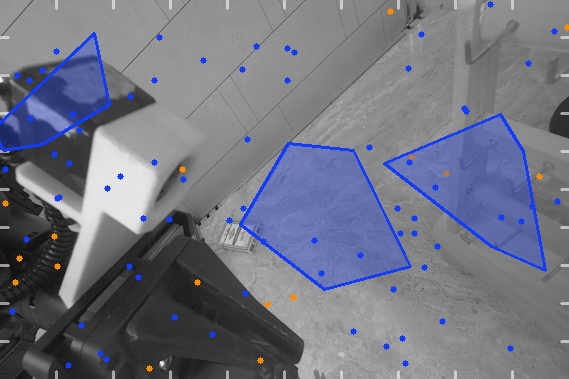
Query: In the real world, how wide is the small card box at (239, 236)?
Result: 6.1 centimeters.
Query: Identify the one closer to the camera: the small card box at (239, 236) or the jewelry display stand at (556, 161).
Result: The jewelry display stand.
